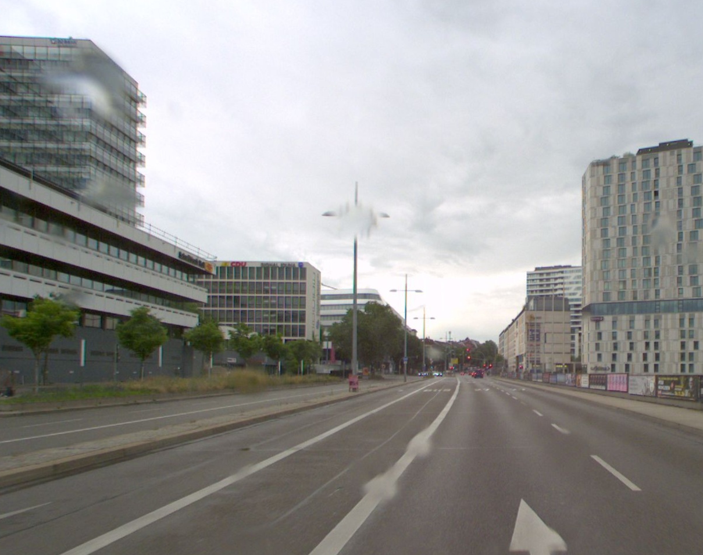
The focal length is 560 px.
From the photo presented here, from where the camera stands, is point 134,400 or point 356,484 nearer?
point 356,484

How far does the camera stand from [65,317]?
3286cm

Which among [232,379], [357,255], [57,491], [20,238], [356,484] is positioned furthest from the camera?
[20,238]

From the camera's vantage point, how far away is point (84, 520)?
649 cm

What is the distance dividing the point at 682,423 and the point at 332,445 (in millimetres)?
8763

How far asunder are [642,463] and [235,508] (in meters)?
5.99

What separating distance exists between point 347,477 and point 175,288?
7697cm

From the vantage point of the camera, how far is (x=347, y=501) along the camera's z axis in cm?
661

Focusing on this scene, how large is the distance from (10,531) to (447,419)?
12574mm

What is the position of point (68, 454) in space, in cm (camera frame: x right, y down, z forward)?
(-464, 307, 1071)

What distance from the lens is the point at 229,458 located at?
10555 millimetres

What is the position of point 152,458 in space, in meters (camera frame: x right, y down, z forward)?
(-3.48, 3.32, 11.07)

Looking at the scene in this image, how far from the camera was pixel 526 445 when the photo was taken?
34.0 feet

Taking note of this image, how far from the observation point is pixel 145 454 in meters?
11.7

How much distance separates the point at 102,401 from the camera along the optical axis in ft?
106

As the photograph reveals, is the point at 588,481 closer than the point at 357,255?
Yes

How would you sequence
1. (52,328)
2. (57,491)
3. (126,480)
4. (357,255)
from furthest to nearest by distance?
(357,255) > (52,328) > (126,480) > (57,491)

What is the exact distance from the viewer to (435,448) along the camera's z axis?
10.7m

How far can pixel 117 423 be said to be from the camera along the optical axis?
806 inches

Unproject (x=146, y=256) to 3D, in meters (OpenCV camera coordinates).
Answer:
(-24.01, -1.91, 79.66)

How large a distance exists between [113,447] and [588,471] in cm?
881

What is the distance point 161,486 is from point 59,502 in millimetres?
1142

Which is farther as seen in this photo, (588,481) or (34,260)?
(34,260)
